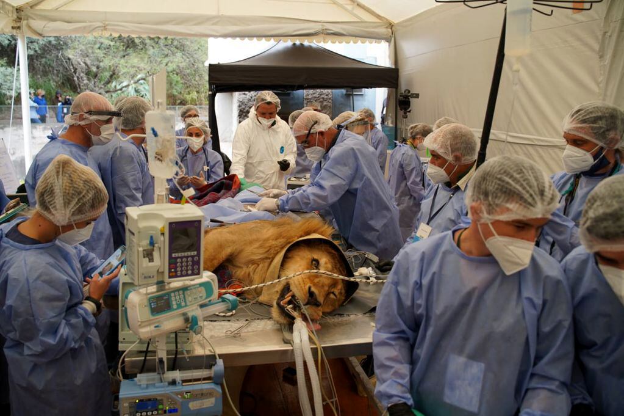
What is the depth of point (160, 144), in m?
1.721
